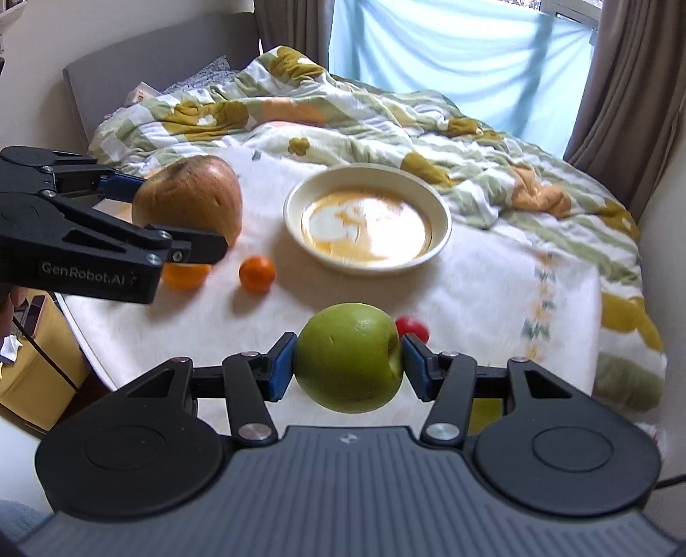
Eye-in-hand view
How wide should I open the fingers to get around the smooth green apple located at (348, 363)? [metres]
0.043 metres.
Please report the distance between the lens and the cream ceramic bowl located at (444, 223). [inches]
14.2 inches.
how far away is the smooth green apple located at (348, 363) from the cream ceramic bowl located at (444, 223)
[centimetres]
28.5 centimetres.
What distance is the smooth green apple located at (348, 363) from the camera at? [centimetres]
11.4 centimetres.
